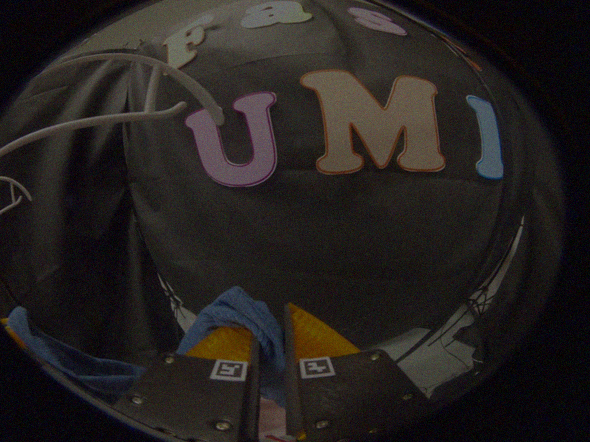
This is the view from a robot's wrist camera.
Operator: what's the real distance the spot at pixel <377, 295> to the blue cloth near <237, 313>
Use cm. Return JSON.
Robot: {"value_cm": 53.6}
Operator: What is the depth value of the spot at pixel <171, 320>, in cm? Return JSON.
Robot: {"value_cm": 60.8}
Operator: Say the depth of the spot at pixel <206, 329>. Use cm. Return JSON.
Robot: {"value_cm": 9.6}
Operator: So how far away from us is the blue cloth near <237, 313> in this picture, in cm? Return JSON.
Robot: {"value_cm": 10.2}
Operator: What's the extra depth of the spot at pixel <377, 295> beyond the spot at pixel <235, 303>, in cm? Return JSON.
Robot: {"value_cm": 41.0}
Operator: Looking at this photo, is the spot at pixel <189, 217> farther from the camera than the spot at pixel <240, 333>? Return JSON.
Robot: {"value": true}
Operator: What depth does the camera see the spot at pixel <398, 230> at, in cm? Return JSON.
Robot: {"value_cm": 44.7}
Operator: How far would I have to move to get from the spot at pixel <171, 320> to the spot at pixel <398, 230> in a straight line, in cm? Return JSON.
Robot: {"value_cm": 90.4}
